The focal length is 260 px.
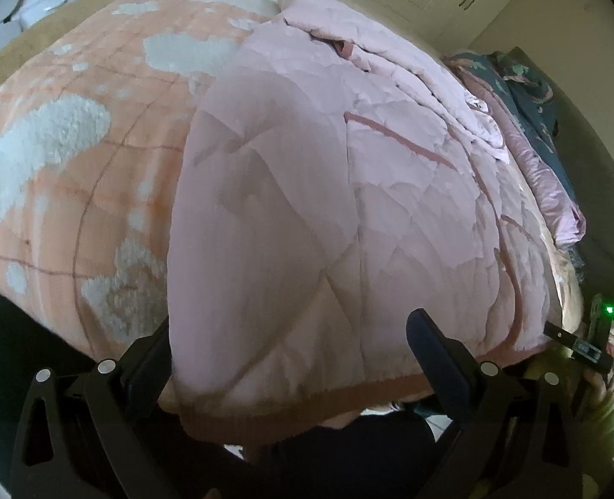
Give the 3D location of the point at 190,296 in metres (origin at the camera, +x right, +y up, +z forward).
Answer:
(-0.037, -0.015, 0.078)

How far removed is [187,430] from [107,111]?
18.1 cm

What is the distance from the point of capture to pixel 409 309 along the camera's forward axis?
0.129m

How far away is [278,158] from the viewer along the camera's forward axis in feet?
0.383

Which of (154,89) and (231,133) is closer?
(231,133)

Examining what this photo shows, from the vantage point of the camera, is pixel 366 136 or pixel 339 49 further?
pixel 339 49

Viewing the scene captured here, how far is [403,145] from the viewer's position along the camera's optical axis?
0.187 metres

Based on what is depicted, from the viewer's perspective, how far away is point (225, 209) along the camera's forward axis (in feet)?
0.305

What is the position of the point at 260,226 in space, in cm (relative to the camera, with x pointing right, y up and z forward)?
(-1.7, 0.9, 9.8)

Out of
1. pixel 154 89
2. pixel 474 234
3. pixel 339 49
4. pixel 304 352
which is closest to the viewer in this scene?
pixel 304 352

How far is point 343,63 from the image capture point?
238mm

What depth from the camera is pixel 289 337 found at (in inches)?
3.65

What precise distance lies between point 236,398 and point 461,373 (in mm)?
73

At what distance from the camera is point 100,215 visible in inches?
3.72

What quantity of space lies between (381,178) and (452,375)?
4.71 inches

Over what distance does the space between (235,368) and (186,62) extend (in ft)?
0.767

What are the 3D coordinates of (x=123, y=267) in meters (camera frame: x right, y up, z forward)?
(-0.079, -0.009, 0.094)

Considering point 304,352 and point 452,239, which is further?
point 452,239

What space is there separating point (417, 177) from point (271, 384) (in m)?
0.162

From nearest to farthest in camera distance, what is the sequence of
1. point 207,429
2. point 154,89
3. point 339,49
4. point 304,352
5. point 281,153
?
1. point 207,429
2. point 304,352
3. point 281,153
4. point 154,89
5. point 339,49

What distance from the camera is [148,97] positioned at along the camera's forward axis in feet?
0.446

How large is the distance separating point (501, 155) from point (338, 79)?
0.407 m

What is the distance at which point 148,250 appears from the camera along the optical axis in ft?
0.337
